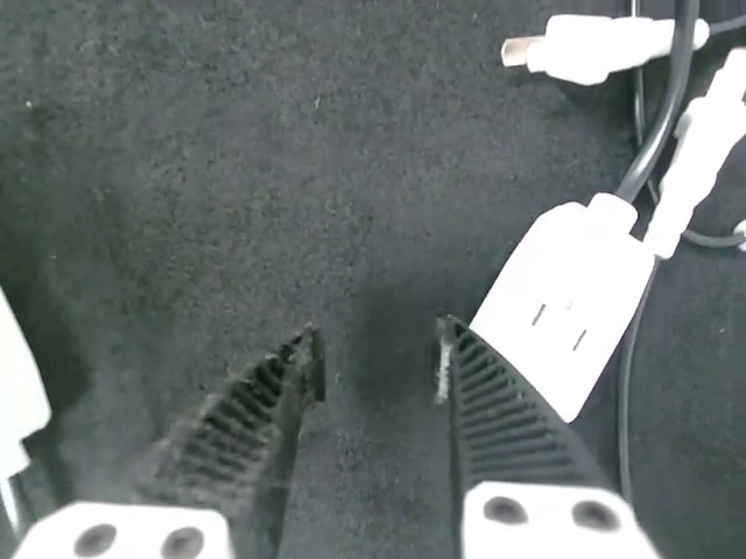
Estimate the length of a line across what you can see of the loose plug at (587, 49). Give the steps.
Physical size: about 4.3 cm
Edges: (503, 46), (668, 53)
Apparent size = sqrt((668 - 503)^2 + (53 - 46)^2) = 165 px
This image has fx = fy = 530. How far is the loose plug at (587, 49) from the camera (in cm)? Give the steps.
Depth = focal length * physical size / apparent size = 530 * 4.3 / 165 = 13.8 cm
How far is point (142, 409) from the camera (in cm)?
14.4
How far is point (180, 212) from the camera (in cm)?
14.4
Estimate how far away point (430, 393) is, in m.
0.147
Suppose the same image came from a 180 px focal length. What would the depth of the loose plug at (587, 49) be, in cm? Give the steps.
Depth = focal length * physical size / apparent size = 180 * 4.3 / 165 = 4.7 cm
